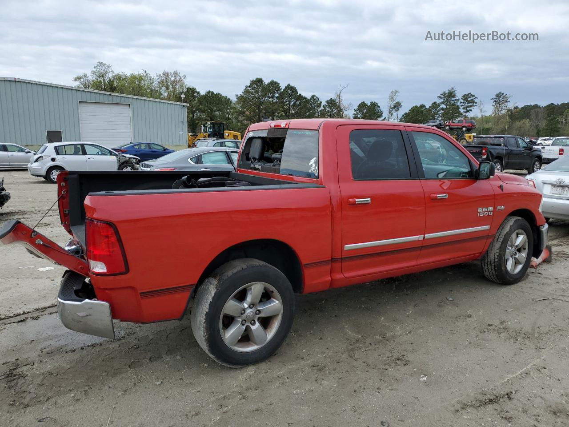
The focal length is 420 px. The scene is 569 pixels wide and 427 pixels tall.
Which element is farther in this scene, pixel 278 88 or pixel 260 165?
pixel 278 88

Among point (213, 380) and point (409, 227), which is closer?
point (213, 380)

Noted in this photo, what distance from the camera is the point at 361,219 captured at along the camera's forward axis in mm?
3545

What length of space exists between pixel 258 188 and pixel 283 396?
1.48 meters

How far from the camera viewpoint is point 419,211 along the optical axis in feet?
12.9

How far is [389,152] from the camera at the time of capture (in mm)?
3912

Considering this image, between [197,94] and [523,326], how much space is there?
2427 inches

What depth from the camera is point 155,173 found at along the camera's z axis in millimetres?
4609

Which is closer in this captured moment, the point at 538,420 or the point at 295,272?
the point at 538,420

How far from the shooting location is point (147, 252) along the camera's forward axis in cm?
266

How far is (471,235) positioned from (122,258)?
3522mm

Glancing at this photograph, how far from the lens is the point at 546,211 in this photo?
759 cm

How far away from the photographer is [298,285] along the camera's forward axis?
351cm

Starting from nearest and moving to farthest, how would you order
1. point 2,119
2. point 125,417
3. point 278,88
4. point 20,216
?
point 125,417, point 20,216, point 2,119, point 278,88

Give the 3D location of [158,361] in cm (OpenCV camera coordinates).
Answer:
(-99, 117, 326)

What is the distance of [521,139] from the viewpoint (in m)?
20.0

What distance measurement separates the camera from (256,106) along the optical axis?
59.8 meters

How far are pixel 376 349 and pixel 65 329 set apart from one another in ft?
9.13

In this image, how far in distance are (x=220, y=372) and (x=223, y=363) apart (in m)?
0.13

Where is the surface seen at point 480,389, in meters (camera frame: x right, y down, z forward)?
(1.38, 1.24, 2.93)

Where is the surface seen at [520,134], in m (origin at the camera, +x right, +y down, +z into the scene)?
(29.81, -9.97, 52.47)

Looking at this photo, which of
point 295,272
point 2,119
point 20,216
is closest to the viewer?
point 295,272

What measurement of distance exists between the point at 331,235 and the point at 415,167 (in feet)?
4.08
